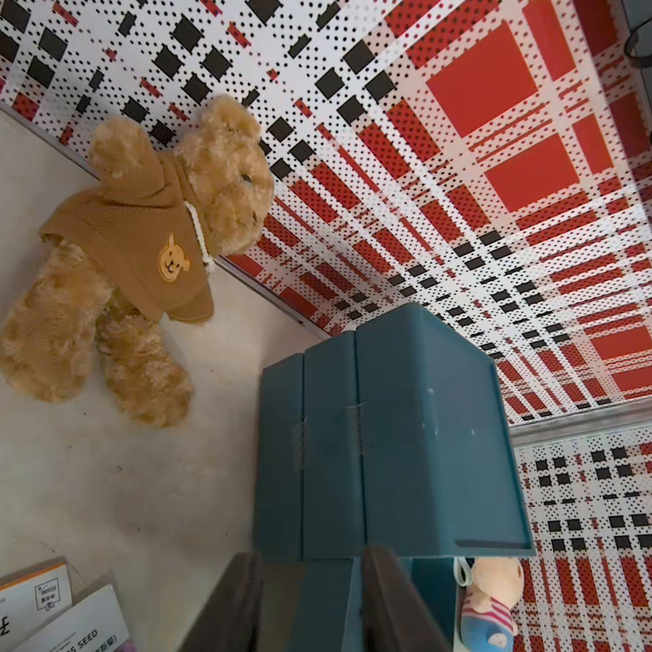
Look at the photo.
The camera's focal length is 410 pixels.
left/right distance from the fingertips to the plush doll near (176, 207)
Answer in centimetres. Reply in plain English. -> My estimate is 11.4 cm to the left.
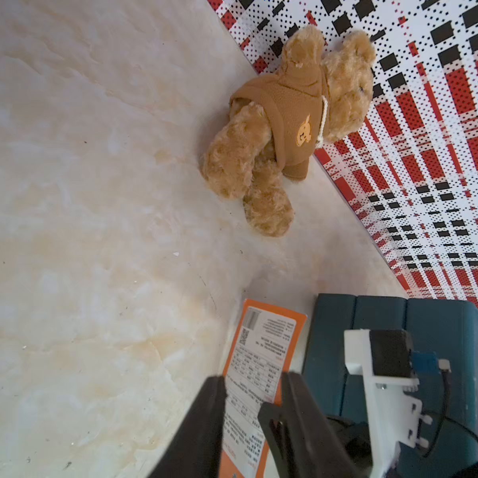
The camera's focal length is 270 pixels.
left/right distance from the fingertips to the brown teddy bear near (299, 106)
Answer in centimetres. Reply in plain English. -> My estimate is 6.6 cm to the right.
